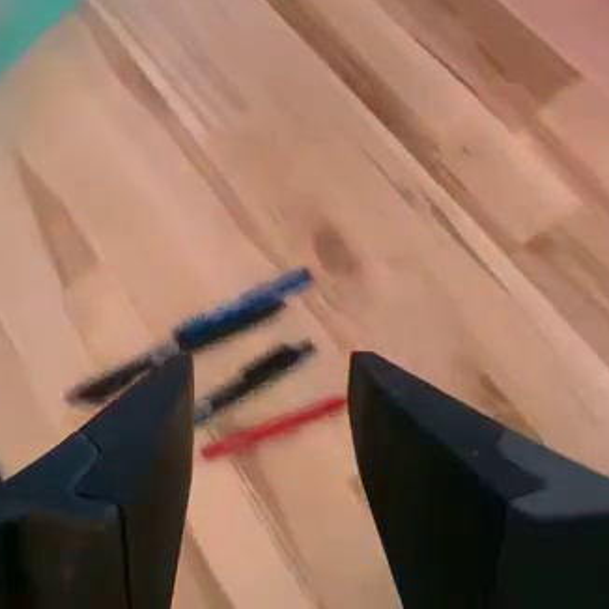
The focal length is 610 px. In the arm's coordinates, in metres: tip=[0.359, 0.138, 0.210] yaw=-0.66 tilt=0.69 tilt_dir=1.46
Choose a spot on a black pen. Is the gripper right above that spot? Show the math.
Black pen: pixel (281, 359)
Spot straight below the gripper: (415, 398)
Error right in the image ≈ -0.069 m
Error up in the image ≈ 0.021 m
Image right, in the arm's axes = (cos(yaw), sin(yaw)) = (cos(-0.66), sin(-0.66)) = (0.790, -0.613)
Image up, in the arm's axes = (-sin(yaw), cos(yaw)) = (0.613, 0.790)
Move = error right × image right + error up × image up = -0.069 × (0.790, -0.613) + 0.021 × (0.613, 0.790) = (-0.042, 0.059) m
Target = tip + move = (0.359, 0.138) + (-0.042, 0.059) = (0.317, 0.197) m
Distance to move = √((-0.042)² + 0.059²) = 0.072 m
Lined up (within 0.02 m)? 0.072 ≥ 0.02, so no
